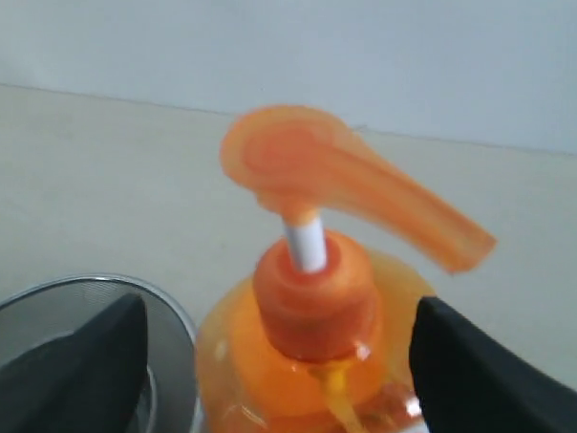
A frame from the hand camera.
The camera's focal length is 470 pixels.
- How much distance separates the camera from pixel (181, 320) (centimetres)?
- Its depth is about 33.0 centimetres.
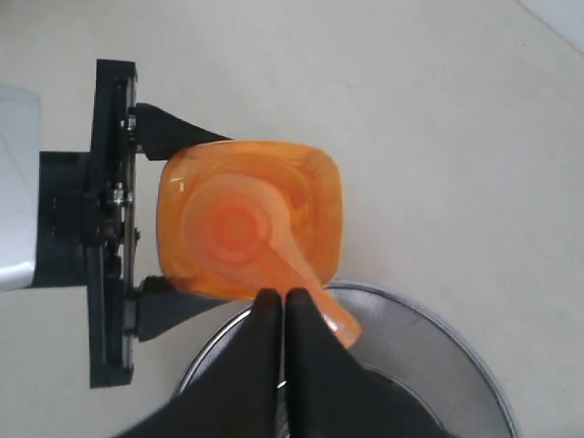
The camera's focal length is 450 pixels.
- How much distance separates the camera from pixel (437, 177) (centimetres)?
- Its depth is about 42.2 centimetres.
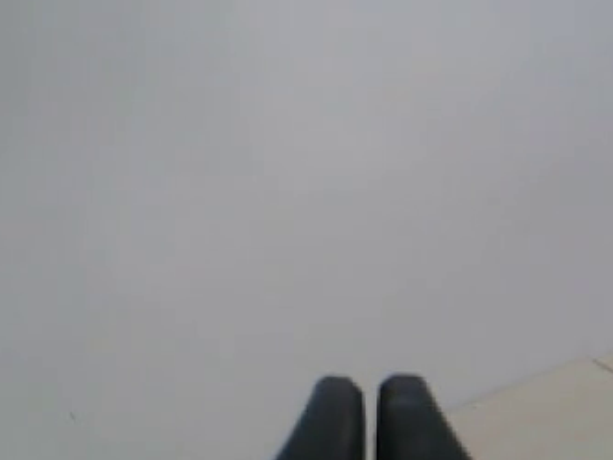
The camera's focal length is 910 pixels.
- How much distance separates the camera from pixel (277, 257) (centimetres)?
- Its depth is about 61.3 centimetres.
